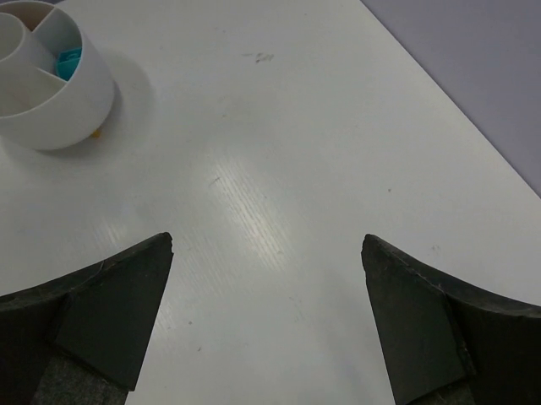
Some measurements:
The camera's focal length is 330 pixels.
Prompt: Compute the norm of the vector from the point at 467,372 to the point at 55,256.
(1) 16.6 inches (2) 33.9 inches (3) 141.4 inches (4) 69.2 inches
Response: (1)

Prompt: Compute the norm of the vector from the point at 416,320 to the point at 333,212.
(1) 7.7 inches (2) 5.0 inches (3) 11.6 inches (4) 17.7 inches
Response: (3)

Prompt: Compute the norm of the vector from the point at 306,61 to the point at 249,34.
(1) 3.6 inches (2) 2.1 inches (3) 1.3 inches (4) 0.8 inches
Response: (1)

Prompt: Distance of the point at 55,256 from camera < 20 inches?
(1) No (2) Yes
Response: (2)

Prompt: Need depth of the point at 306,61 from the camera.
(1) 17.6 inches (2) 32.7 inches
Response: (1)

